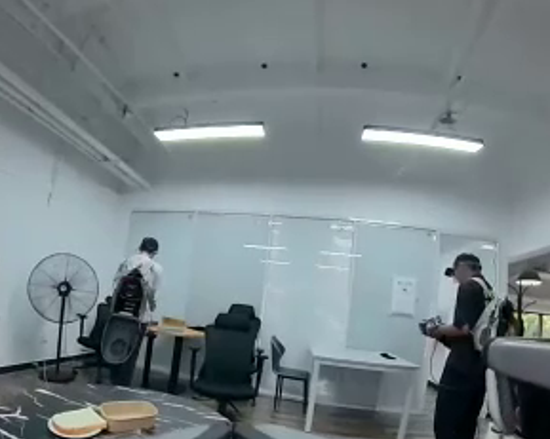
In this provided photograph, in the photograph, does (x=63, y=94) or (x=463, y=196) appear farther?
(x=463, y=196)

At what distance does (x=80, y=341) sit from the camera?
2561 millimetres

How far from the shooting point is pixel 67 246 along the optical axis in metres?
2.99

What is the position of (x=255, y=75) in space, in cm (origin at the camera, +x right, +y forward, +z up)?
(-17.8, 324.7, 165.7)

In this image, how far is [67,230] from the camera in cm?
301.3

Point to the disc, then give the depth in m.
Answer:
(73, 434), 0.459 m

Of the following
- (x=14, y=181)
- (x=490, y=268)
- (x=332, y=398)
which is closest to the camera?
(x=14, y=181)

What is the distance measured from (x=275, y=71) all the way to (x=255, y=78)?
0.754ft

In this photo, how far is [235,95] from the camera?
10.756 feet

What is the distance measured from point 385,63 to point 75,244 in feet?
13.73

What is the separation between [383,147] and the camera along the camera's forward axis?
412.1 centimetres

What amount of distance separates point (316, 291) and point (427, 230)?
1.69m

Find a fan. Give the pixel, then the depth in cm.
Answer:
[61,291], 246.1 cm

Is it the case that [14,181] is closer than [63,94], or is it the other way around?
[14,181]

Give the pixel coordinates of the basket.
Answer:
(126, 413)

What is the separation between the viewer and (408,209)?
150.47 inches

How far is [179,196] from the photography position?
4.07 metres

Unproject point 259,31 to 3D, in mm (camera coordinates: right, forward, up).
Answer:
(-98, 2783, 1910)

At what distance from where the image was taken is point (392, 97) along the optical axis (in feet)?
10.23

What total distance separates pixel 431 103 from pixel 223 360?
11.459ft
